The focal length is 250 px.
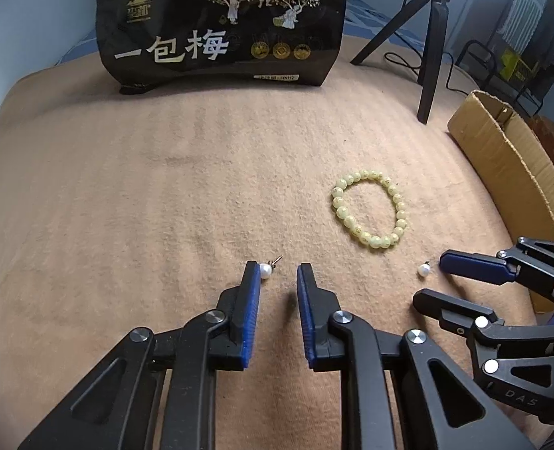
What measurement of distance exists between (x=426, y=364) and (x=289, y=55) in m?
0.242

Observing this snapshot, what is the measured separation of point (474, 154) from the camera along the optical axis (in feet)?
0.655

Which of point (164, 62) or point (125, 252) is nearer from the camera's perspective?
point (125, 252)

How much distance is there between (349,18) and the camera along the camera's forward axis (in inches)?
18.36

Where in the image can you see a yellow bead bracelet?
(367, 239)

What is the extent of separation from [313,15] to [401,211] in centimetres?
18.6

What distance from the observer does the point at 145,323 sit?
0.112 meters

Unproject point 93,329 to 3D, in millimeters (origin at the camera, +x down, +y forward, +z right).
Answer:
(62, 103, -104)

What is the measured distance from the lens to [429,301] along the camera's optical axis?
12.1 cm

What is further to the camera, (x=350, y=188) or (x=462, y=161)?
(x=462, y=161)

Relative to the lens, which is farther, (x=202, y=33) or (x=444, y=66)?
(x=444, y=66)

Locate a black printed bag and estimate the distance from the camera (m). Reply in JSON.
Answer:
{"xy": [219, 23], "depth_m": 0.157}

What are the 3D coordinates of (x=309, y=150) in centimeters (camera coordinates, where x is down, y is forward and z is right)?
(-5.6, 18.1, 2.5)

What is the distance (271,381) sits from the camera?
10.9 cm

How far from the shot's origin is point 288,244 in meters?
0.145

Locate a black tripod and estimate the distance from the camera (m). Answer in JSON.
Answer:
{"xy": [430, 55], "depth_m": 0.191}

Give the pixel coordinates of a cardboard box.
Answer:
(515, 170)

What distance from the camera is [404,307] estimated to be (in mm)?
134

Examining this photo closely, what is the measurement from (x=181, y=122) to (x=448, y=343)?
0.263 metres

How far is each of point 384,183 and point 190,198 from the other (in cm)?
14.0

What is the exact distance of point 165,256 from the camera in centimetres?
13.1
